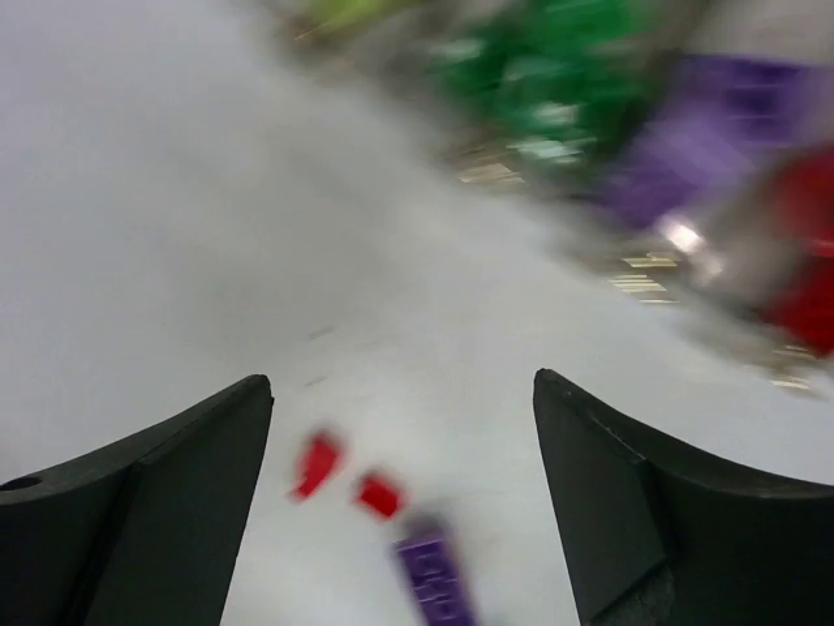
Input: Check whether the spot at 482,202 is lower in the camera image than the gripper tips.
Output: no
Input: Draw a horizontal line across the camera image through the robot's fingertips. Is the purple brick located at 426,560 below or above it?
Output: below
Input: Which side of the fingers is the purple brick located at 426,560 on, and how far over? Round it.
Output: right 0.01 meters
